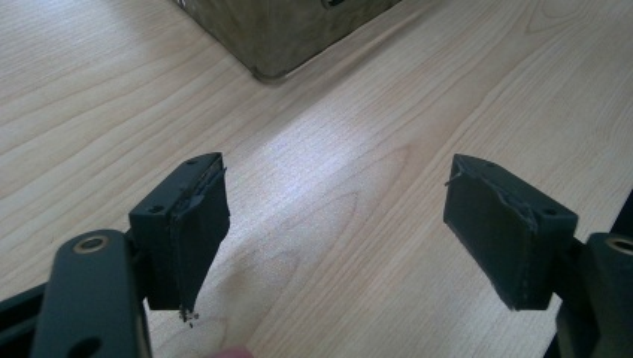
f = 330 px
- please estimate depth for the spot at pixel column 141, row 181
In centimetres, please. Round it.
- It's roughly 14 centimetres from the lens.
- How much distance separates the camera from the spot at pixel column 253, row 72 (centimetres)? Round it.
- 17 centimetres from the camera.
- Find the distance between the spot at pixel column 90, row 33 and the camera. In centimetres, please. Round it.
- Estimated at 17 centimetres.
- Tell me the distance from the viewpoint to the spot at pixel column 365, row 172. In centimetres, please. Round it.
- It's 16 centimetres away.
